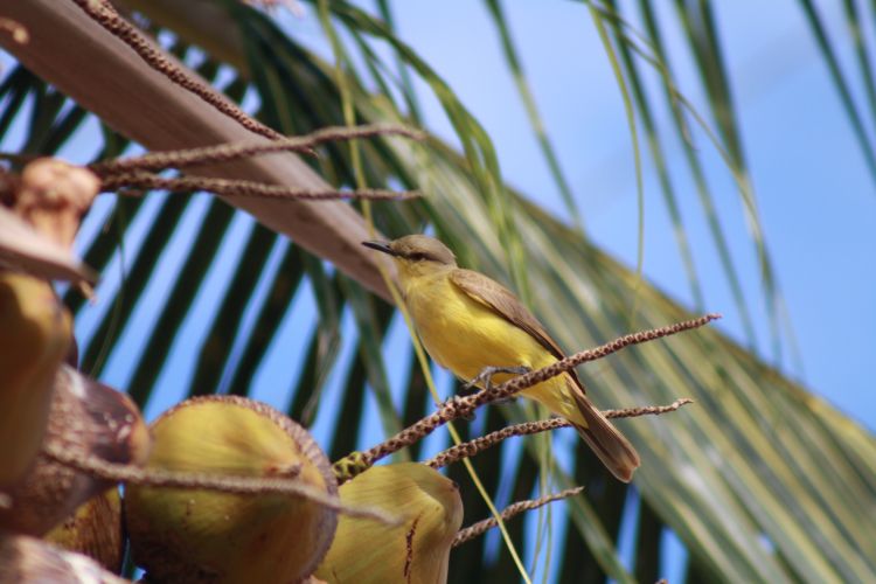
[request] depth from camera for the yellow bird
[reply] Estimated at 37.2 in.
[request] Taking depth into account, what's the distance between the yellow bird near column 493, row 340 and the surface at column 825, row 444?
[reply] roughly 7.1 in
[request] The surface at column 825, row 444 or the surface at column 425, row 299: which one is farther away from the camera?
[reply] The surface at column 425, row 299 sits farther back.
